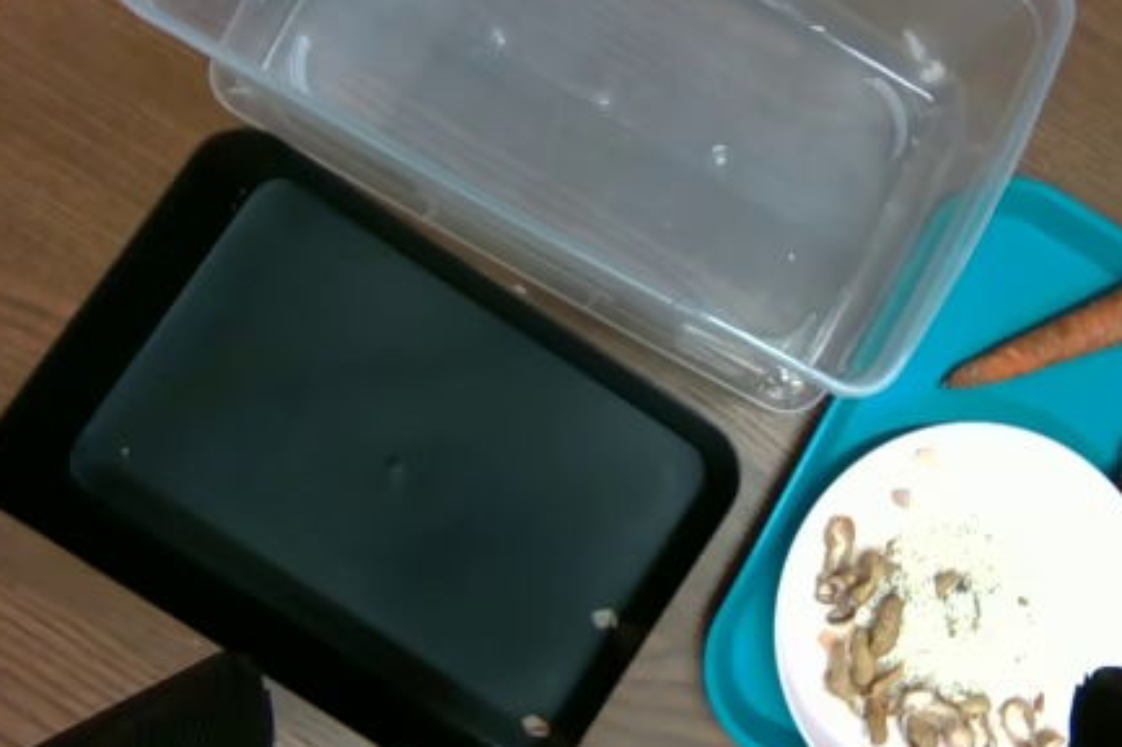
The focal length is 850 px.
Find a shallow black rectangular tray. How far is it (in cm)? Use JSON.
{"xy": [364, 468], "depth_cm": 38.1}
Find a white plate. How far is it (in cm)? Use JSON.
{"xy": [1014, 486], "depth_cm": 39.9}
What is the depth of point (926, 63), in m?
0.407
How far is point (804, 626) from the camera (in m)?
0.391
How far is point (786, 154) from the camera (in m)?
0.406
